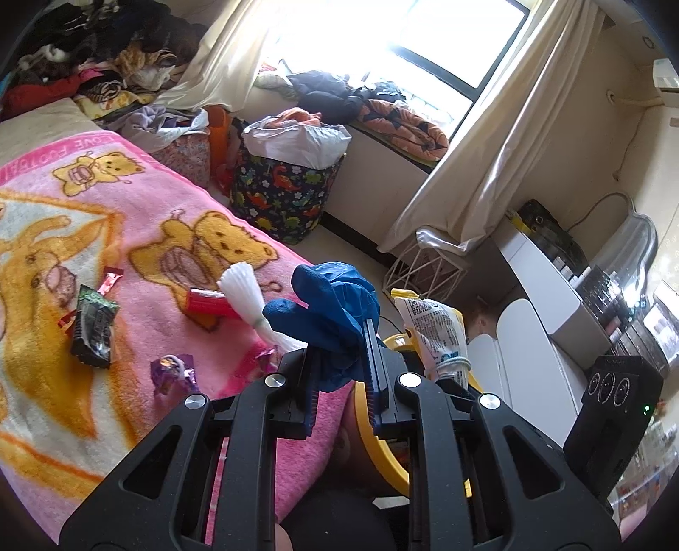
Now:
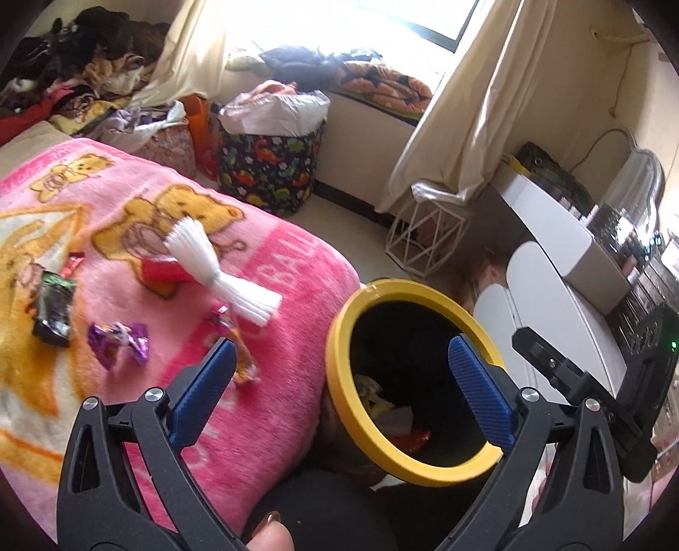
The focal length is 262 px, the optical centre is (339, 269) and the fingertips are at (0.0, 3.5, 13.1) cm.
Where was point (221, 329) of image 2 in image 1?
[268, 368]
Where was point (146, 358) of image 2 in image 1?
[196, 389]
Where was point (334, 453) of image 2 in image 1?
[344, 476]
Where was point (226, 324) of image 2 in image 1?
[274, 364]
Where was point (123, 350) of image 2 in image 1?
[176, 381]
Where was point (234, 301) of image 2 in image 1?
[281, 344]
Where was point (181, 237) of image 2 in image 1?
[235, 280]
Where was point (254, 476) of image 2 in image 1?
[289, 494]
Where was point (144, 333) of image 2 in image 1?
[190, 364]
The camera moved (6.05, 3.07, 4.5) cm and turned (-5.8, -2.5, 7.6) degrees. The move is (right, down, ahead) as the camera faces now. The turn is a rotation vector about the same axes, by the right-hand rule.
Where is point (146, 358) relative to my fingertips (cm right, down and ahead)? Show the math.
In image 1: (196, 389)
Lens distortion: too large to triangulate
Estimated depth ≈ 18.0 cm
Right of the camera ≈ -17.5 cm
Down from the camera ≈ 8.1 cm
Offset = (right, down, depth) - fingertips = (-17.5, 8.1, 18.0) - (0.0, 3.5, 13.1) = (-17.5, 4.6, 4.9) cm
Between the fingers? no
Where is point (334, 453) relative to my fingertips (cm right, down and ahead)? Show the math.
In image 1: (344, 476)
Lens distortion: too large to triangulate
Estimated depth ≈ 25.5 cm
Right of the camera ≈ -0.6 cm
Down from the camera ≈ 21.9 cm
Offset = (right, down, depth) - fingertips = (-0.6, 21.9, 25.5) - (0.0, 3.5, 13.1) = (-0.6, 18.4, 12.4) cm
Between the fingers? no
